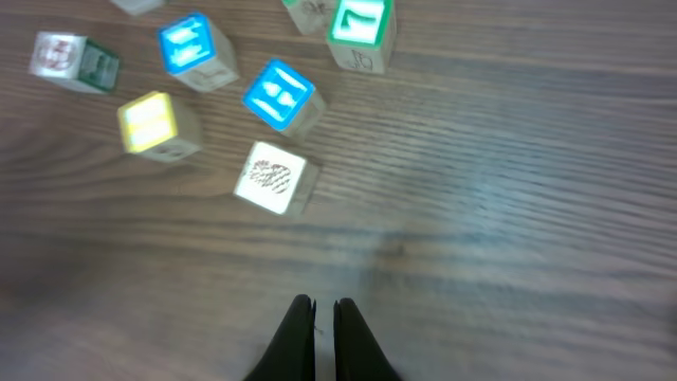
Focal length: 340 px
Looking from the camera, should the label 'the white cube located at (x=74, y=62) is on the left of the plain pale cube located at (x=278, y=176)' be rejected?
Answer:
no
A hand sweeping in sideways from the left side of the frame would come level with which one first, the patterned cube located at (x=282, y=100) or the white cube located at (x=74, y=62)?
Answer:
the white cube
